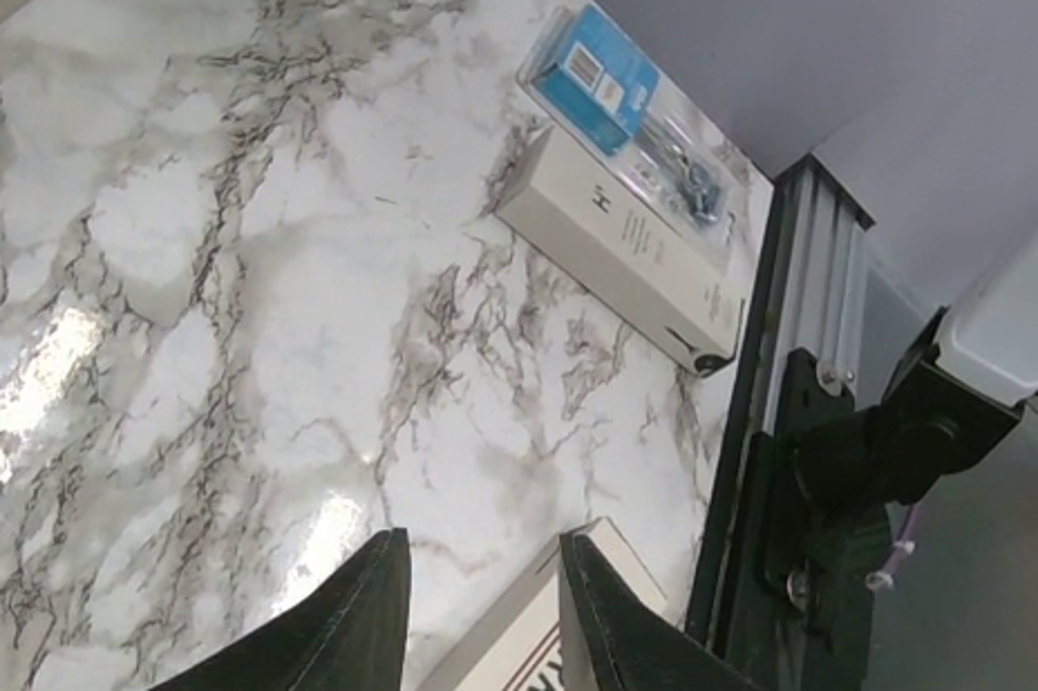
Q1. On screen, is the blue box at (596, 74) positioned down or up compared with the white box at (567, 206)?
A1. up

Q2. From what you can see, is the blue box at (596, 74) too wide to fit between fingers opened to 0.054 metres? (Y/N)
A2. Y

